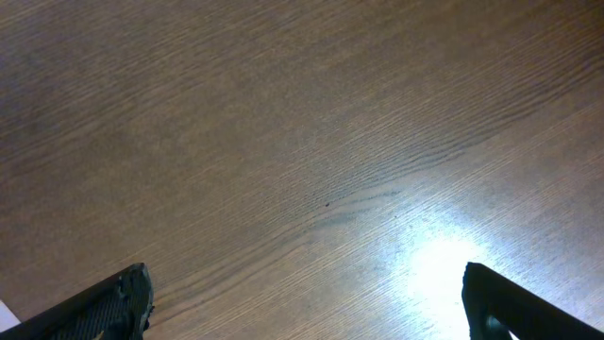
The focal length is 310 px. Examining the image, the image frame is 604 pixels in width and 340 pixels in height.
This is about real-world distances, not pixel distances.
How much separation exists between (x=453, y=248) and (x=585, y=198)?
0.16 metres

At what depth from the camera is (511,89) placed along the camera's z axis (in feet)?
0.99

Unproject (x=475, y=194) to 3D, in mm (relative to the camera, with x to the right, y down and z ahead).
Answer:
(174, 25, 302)

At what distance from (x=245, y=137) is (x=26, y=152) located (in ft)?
0.57

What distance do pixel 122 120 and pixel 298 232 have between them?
0.584 feet

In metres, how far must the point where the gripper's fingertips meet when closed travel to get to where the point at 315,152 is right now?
0.19

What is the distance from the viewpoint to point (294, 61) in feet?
0.88

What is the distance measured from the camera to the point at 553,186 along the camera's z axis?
31.5 cm

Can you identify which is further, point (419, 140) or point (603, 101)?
point (603, 101)

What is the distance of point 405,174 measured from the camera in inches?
11.41

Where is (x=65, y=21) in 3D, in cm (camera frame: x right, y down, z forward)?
(-18.6, -11.7, 24.1)

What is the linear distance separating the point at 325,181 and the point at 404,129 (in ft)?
0.29

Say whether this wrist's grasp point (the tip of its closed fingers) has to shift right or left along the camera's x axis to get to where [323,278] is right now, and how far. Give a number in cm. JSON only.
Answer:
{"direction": "right", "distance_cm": 2.3}

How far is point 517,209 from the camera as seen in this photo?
310 millimetres

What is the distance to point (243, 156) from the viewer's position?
0.878 ft

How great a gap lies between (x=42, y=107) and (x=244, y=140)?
162mm

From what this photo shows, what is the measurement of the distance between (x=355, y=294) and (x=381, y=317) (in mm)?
38

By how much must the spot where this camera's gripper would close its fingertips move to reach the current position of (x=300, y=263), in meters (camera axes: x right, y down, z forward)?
(0.001, 0.052, 0.187)

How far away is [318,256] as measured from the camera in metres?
0.28

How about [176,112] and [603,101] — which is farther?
[603,101]

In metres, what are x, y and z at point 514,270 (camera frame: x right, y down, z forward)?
(0.224, 0.106, 0.314)

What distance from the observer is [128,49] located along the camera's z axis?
9.80 inches

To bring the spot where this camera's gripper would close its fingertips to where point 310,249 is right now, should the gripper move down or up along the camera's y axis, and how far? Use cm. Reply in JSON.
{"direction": "down", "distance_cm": 4.0}

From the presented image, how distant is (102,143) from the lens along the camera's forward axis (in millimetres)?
251

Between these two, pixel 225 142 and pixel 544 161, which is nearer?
pixel 225 142
